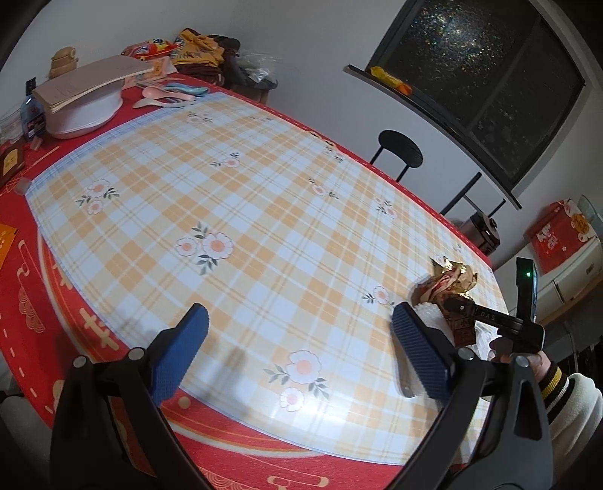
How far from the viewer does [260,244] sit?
0.300 metres

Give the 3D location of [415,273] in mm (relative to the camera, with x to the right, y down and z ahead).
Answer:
(212, 58, 396)

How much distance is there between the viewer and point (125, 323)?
171 millimetres

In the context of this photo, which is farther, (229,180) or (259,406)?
(229,180)

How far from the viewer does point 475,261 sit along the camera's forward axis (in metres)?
0.557

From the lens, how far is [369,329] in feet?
0.929

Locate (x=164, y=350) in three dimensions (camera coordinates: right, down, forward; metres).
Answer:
(-0.051, 0.040, 0.069)

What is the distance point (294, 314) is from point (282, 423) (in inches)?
4.94

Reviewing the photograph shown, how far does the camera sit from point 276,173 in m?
0.408

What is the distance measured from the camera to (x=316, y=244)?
339mm

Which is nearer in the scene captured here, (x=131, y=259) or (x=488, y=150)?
(x=131, y=259)

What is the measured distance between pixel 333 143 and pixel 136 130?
19.68 inches

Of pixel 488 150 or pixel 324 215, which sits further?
pixel 488 150

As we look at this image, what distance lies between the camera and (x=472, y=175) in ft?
3.889

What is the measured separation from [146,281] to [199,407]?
140 mm

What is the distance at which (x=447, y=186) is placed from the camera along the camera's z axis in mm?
1305

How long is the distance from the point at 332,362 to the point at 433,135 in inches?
54.43

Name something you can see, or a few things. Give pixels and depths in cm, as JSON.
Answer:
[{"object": "checked tablecloth", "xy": [244, 210], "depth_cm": 32.4}, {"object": "crumpled brown paper bag", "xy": [450, 284], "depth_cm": 32.1}]
